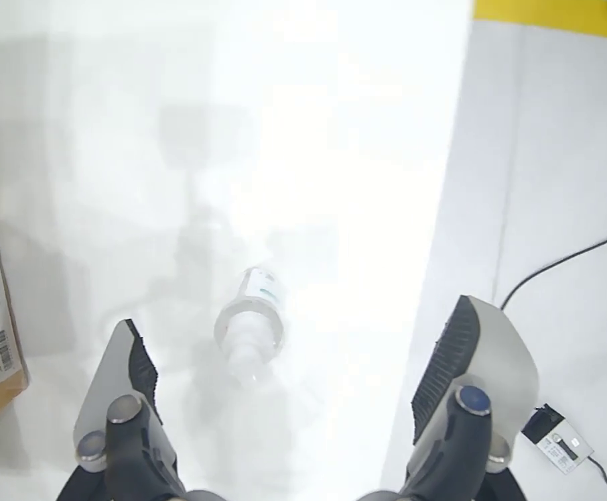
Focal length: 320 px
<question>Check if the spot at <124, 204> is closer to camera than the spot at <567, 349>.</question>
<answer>yes</answer>
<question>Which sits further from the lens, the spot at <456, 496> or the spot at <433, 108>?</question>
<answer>spot at <433, 108></answer>
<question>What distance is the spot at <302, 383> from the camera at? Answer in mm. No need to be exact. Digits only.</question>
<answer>279</answer>
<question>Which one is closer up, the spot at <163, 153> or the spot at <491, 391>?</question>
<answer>spot at <491, 391></answer>
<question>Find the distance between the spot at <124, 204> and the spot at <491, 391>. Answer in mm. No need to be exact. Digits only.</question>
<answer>255</answer>
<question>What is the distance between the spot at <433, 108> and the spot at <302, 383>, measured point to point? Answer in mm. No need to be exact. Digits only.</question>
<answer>249</answer>
